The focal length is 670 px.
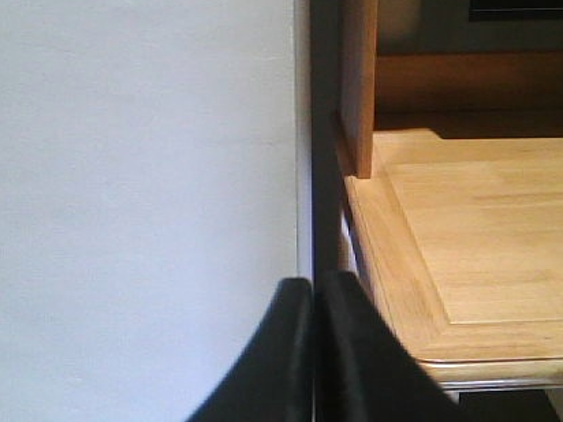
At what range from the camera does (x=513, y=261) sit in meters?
0.57

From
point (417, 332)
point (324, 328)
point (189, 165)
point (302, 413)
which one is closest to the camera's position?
point (302, 413)

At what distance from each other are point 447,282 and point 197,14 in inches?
13.88

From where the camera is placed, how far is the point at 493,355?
0.47 meters

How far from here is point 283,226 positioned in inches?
30.22

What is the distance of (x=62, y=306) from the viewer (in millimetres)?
816

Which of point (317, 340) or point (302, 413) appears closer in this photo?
point (302, 413)

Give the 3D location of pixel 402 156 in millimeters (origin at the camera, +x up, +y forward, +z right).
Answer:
(64, 790, 143)

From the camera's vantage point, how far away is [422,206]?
67.0cm

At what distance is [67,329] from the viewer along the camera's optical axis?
829mm

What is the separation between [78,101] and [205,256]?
0.22 m

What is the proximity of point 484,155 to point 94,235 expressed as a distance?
17.99 inches

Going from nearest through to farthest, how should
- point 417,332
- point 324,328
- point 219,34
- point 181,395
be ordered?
point 324,328
point 417,332
point 219,34
point 181,395

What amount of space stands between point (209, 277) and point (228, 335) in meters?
0.08

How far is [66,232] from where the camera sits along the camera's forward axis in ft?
2.54

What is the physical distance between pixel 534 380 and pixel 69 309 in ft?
1.80

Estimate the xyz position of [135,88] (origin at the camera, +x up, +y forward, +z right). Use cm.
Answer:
(12.7, 69.7, -15.0)

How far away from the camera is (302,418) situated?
0.264 feet

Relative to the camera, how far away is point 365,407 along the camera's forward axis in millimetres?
79

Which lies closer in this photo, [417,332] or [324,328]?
[324,328]

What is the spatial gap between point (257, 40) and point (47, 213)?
305mm

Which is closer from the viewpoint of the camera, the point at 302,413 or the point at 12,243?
the point at 302,413

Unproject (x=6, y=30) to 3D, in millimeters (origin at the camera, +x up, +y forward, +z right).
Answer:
(179, 671, -272)
